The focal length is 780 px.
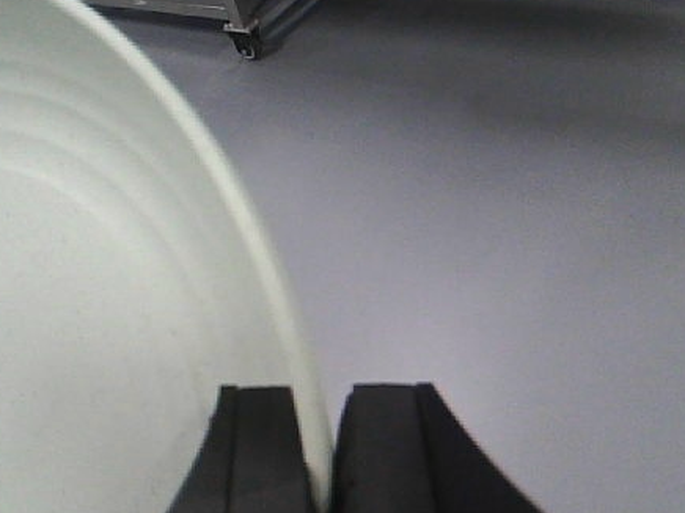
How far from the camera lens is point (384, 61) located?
6.501ft

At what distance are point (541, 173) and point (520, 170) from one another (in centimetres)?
4.2

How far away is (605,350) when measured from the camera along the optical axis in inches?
48.67

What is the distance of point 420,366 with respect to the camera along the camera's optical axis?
51.04 inches

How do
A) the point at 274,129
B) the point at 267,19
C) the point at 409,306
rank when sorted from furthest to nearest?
the point at 267,19 → the point at 274,129 → the point at 409,306

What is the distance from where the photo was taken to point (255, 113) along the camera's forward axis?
1953mm

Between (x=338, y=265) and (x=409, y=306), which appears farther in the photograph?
(x=338, y=265)

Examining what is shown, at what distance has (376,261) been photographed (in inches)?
58.73

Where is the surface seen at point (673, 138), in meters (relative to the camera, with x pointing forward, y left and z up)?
(1.535, -0.641, 0.230)

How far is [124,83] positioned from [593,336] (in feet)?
3.968

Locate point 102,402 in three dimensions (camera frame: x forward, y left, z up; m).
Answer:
(0.159, 0.049, -0.030)

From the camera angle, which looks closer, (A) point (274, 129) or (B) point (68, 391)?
(B) point (68, 391)

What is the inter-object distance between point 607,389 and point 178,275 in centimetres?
110.9

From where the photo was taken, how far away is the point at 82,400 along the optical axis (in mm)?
161

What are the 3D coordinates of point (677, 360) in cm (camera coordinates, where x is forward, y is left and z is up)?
(119.7, -50.1, -15.5)

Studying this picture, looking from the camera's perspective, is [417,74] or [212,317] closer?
[212,317]

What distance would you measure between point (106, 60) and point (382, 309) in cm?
127.0

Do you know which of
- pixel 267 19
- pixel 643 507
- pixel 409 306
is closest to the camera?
pixel 643 507

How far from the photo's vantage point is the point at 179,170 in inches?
5.89

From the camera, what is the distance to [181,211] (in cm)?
16.6

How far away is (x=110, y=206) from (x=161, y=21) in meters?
2.441

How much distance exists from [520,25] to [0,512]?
1.955 m

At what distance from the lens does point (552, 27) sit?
6.251 feet
